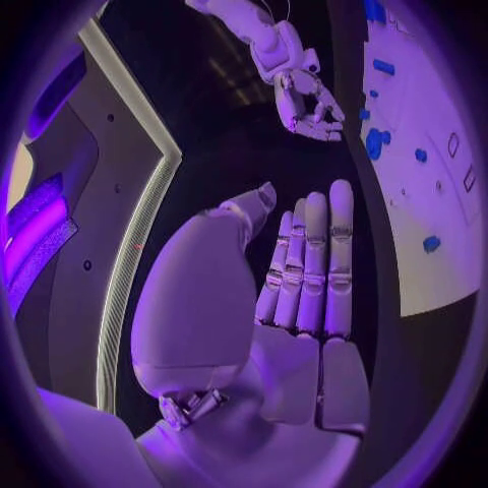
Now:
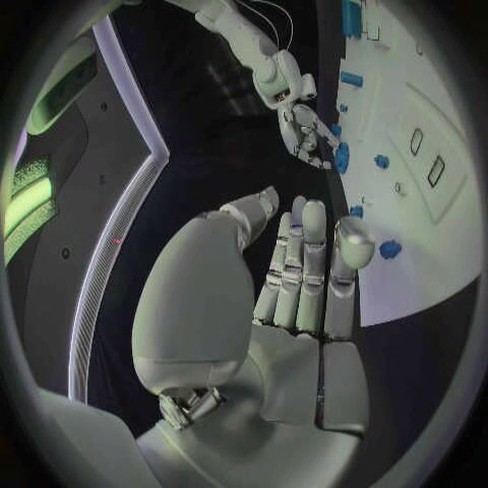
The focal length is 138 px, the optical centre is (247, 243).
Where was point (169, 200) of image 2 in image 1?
[186, 200]
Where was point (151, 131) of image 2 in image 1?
[161, 134]
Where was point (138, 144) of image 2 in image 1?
[149, 148]
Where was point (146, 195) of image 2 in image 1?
[162, 197]
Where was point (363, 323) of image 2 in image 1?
[403, 313]
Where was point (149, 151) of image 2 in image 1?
[161, 154]
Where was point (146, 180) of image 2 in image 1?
[161, 182]
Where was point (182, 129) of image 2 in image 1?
[192, 127]
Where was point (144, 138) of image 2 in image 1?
[155, 141]
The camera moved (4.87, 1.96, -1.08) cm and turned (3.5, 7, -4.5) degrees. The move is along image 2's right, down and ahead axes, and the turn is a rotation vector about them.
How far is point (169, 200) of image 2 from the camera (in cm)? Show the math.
Match in image 1: (186, 200)
Lens distortion: too large to triangulate
Estimated depth ≈ 125.8 cm
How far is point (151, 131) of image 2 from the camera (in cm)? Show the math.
Match in image 1: (161, 134)
Lens distortion: too large to triangulate
Estimated depth ≈ 128.9 cm
